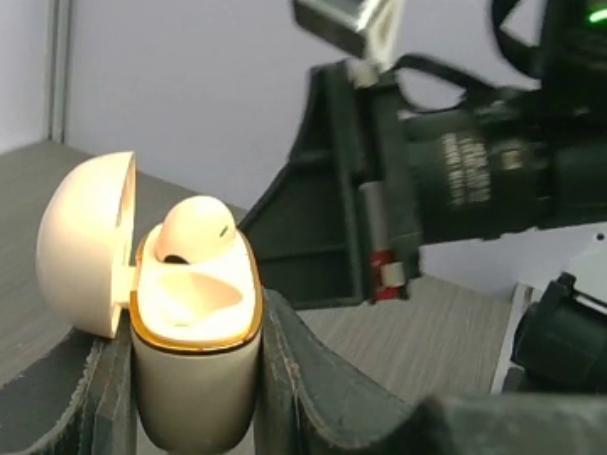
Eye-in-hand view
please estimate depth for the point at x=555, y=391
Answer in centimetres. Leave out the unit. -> 53.1
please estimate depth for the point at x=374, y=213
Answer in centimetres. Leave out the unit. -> 27.1
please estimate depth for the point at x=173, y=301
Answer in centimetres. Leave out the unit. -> 10.9
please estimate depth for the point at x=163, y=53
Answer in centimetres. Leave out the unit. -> 91.7
